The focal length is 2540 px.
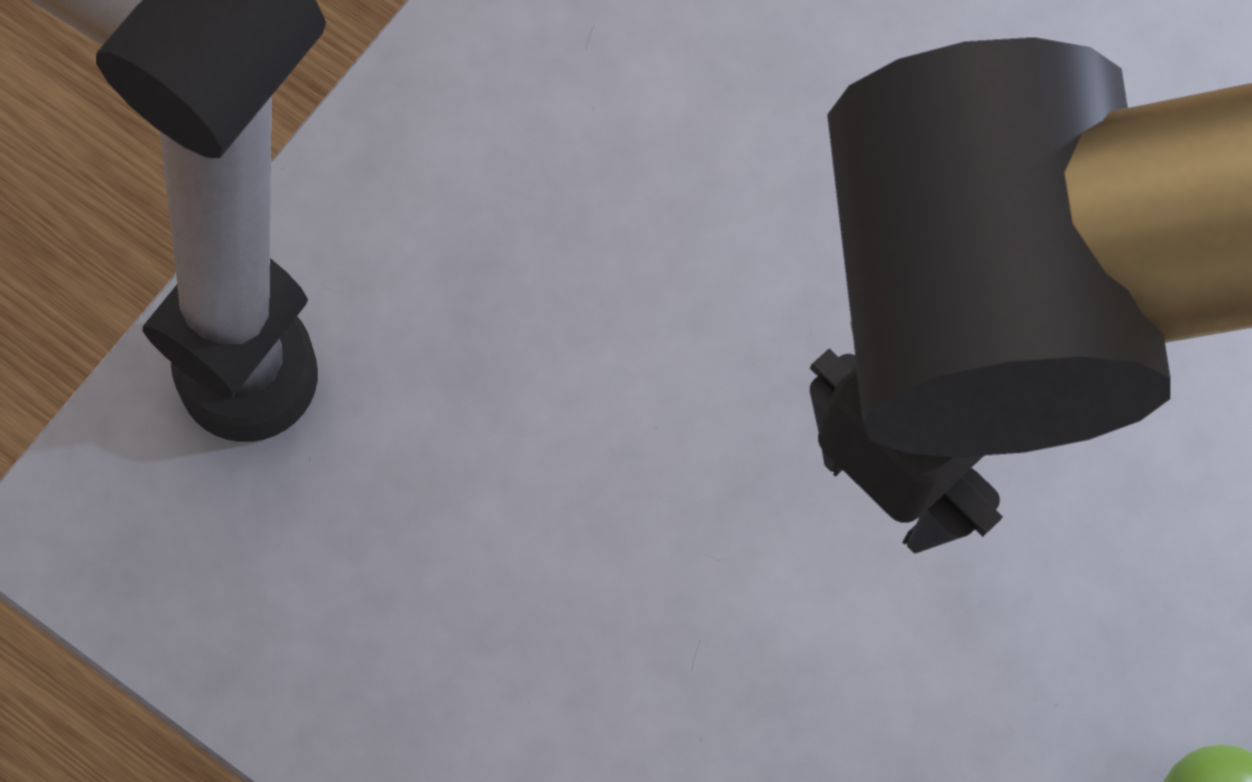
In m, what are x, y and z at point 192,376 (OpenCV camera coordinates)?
(-0.228, -0.007, 1.333)

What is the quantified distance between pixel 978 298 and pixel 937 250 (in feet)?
0.073

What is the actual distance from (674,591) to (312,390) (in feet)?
0.747

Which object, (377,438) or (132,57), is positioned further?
(377,438)

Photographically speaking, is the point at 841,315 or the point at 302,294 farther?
the point at 841,315

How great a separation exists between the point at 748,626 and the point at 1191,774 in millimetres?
245

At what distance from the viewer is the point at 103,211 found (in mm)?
2143

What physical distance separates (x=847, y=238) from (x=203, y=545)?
2.018 ft

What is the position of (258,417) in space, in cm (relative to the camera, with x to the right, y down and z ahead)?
(-19.8, 1.4, 136.9)

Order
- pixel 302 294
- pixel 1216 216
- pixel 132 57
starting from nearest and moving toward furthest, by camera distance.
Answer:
1. pixel 1216 216
2. pixel 132 57
3. pixel 302 294

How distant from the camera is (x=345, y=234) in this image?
1.441m

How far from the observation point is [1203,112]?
2.695ft

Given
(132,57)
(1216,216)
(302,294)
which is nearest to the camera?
(1216,216)

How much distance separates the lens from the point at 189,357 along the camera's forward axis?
1295mm

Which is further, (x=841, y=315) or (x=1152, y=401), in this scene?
(x=841, y=315)

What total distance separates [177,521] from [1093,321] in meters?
0.702

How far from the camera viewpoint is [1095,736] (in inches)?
53.36

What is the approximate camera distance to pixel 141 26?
925 millimetres

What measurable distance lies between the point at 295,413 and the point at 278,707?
160 mm

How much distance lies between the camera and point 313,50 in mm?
2195

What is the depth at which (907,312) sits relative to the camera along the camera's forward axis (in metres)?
0.826

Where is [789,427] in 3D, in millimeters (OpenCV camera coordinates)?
(91, 20, 1408)

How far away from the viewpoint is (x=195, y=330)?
1283 mm
